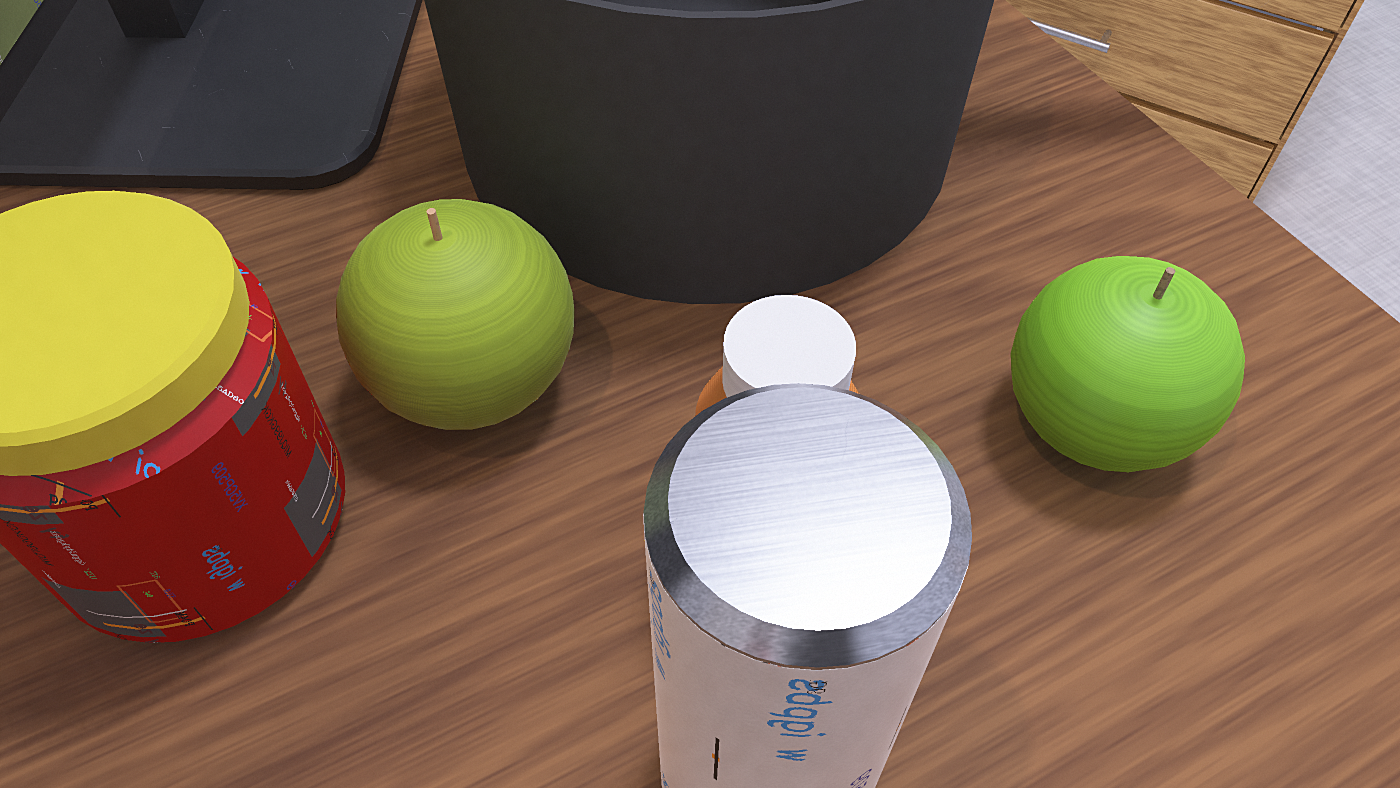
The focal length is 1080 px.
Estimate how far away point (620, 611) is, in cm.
30.6
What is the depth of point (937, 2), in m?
0.306
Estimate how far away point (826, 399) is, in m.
0.184
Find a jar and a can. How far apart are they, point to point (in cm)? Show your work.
Jar: at (152, 421), depth ≈ 23.7 cm
Can: at (796, 586), depth ≈ 16.3 cm
Gap in the image plane ≈ 13.6 cm
Depth gap = 23.7 − 16.3 = 7.4 cm
Distance = √(gap in the image plane² + depth gap²) = √(13.6² + 7.4²) = 15.5 cm
